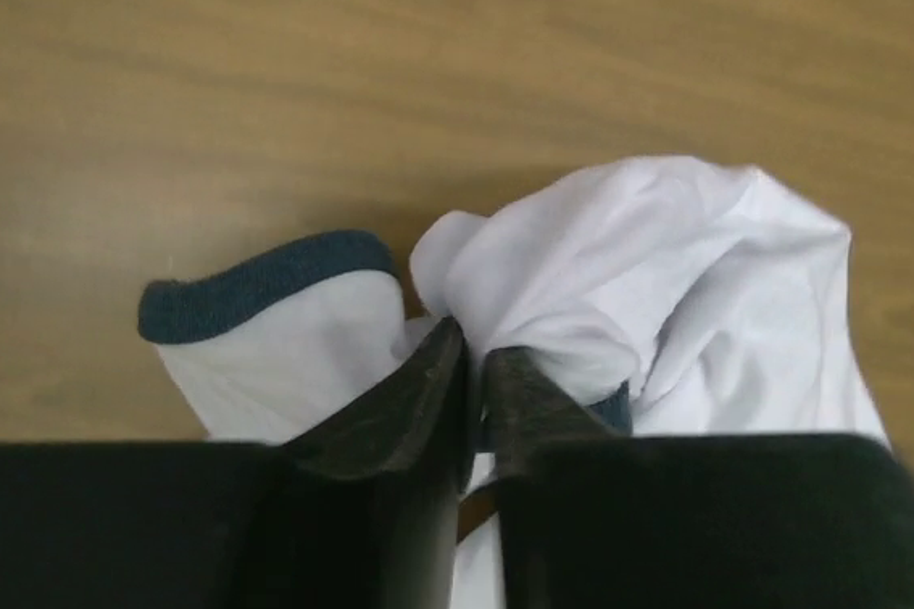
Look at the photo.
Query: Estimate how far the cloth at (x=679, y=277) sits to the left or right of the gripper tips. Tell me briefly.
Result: Roughly 5.0 centimeters right for the cloth at (x=679, y=277).
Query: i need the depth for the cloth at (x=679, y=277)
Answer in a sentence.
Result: It's about 15.6 centimeters away.
